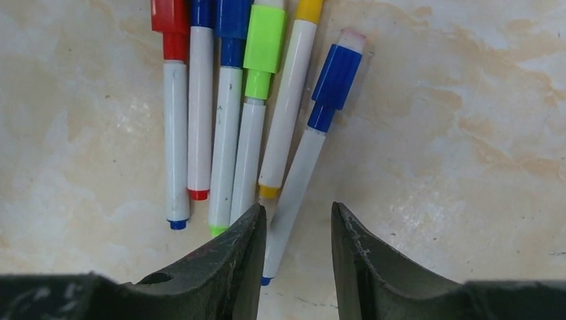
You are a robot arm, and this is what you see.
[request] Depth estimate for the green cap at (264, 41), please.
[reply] 5.3 inches
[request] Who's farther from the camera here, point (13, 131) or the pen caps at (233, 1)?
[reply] point (13, 131)
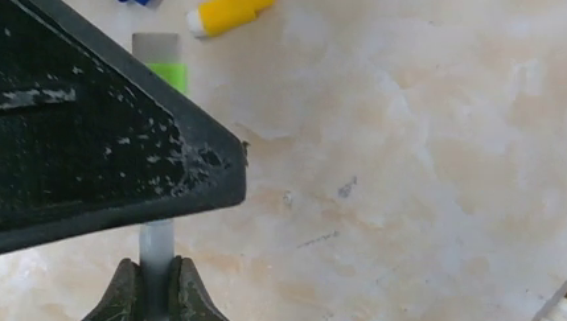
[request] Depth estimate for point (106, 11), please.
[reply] 11.1 inches
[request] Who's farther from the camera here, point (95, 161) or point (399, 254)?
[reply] point (399, 254)
